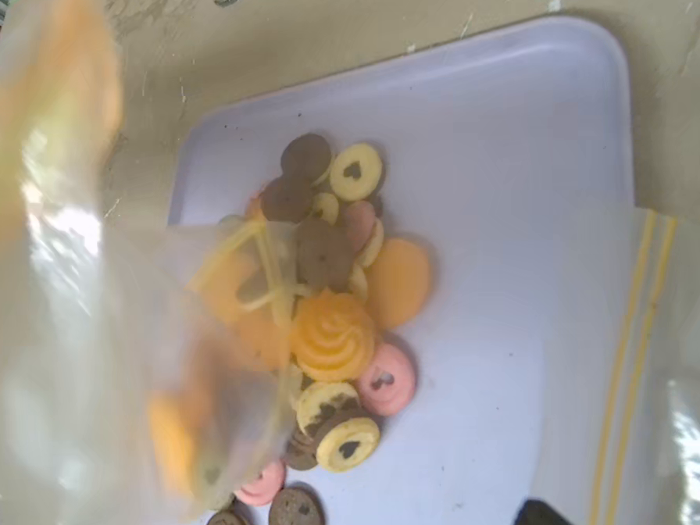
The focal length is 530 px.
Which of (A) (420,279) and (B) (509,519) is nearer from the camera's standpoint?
(B) (509,519)

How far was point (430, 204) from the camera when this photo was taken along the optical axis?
0.276 m

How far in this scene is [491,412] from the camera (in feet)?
0.790

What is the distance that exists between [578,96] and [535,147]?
2.6cm

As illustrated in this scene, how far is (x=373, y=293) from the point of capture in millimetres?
267

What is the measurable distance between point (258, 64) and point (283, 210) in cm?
13.3

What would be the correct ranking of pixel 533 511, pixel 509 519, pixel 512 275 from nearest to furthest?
pixel 533 511 < pixel 509 519 < pixel 512 275

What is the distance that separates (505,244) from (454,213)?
0.092 feet

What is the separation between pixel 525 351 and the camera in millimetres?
239

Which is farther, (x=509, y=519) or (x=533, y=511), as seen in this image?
(x=509, y=519)

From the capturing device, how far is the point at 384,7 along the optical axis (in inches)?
12.64

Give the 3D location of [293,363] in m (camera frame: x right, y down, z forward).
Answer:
(-0.028, 0.044, 0.248)

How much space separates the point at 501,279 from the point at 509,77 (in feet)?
0.303

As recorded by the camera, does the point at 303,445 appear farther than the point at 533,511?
Yes

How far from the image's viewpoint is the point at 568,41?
0.845 feet

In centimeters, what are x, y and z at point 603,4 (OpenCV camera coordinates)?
(11.2, -11.0, 26.0)

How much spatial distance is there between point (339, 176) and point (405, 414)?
0.120 m

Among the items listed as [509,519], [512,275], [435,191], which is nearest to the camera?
[509,519]

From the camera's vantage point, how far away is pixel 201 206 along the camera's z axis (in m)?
0.355

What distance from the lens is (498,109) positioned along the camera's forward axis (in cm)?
26.9

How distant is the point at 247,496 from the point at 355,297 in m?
0.114

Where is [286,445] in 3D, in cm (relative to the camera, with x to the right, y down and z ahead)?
(-3.5, 8.7, 27.3)

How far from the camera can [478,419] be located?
24.2cm
